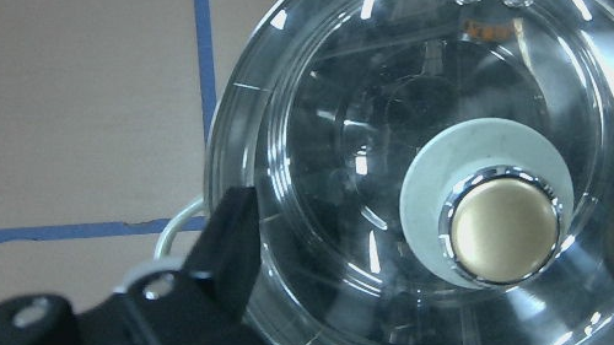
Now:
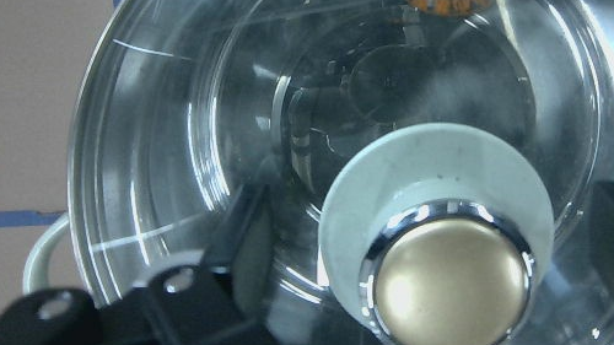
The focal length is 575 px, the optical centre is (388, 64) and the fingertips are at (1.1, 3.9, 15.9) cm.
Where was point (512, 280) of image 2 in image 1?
[547, 221]
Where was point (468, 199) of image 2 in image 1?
[512, 165]
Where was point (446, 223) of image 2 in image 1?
[497, 182]
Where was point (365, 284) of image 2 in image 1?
[442, 234]
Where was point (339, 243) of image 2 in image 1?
[416, 209]
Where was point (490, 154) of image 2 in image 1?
[525, 139]
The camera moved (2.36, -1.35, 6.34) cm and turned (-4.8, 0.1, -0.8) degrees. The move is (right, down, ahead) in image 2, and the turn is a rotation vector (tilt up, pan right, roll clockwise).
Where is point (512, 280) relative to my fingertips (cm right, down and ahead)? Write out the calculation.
Match in image 1: (547, 221)
Lens distortion: small
Corrected for the turn = (547, 221) rotated by (4.8, -0.1, 0.8) degrees = (541, 172)
Shift in y = 172 - 280 = -108 px
Pixels from centre = 172 - 64 = 108 px
Depth = (focal length * move down - pixels from centre * move ahead) / shift = (575 * (-1.35) - 108 * 6.34) / (-108) = (-776.25 - 684.72) / (-108) = -1460.97 / (-108) = 13.5 cm
Right of the camera = (x - centre x) * depth / focal length = (512 - 388) * 13.5 / 575 = 2.9 cm
Down from the camera = (y - centre y) * depth / focal length = (280 - 64) * 13.5 / 575 = 5.1 cm
From the fingertips = (right, down, depth) - fingertips = (2.9, 5.1, 13.5) - (1.1, 3.9, 15.9) = (1.8, 1.2, -2.4) cm
Between the fingers? maybe
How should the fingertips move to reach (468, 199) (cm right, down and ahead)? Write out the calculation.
Match in image 1: (512, 165)
Lens distortion: small
Corrected for the turn = (512, 165) rotated by (4.8, -0.1, 0.8) degrees = (508, 118)
Shift in y = 118 - 199 = -81 px
Pixels from centre = 118 - 64 = 54 px
Depth = (focal length * move down - pixels from centre * move ahead) / shift = (575 * (-1.35) - 54 * 6.34) / (-81) = (-776.25 - 342.36) / (-81) = -1118.61 / (-81) = 13.8 cm
Right of the camera = (x - centre x) * depth / focal length = (468 - 388) * 13.8 / 575 = 1.9 cm
Down from the camera = (y - centre y) * depth / focal length = (199 - 64) * 13.8 / 575 = 3.2 cm
From the fingertips = (right, down, depth) - fingertips = (1.9, 3.2, 13.8) - (1.1, 3.9, 15.9) = (0.8, -0.7, -2.1) cm
Between the fingers? maybe
